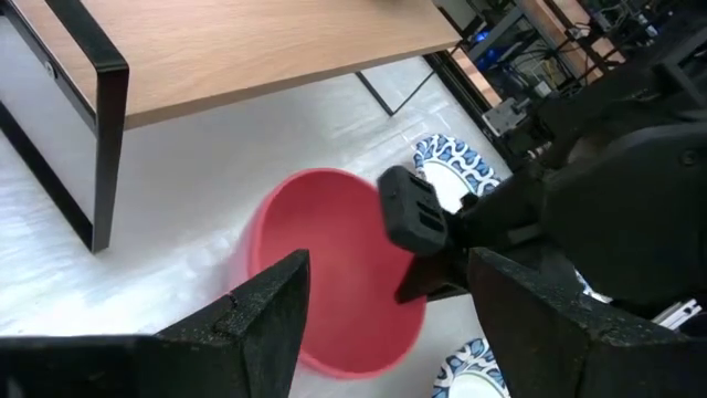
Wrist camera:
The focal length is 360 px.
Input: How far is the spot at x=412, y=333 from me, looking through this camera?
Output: 10.9 in
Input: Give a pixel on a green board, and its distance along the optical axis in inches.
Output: I don't see a green board.
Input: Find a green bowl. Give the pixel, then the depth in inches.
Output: I can't find the green bowl in this picture.
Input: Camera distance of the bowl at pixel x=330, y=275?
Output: 12.2 in
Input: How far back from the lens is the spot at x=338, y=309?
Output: 11.6 in
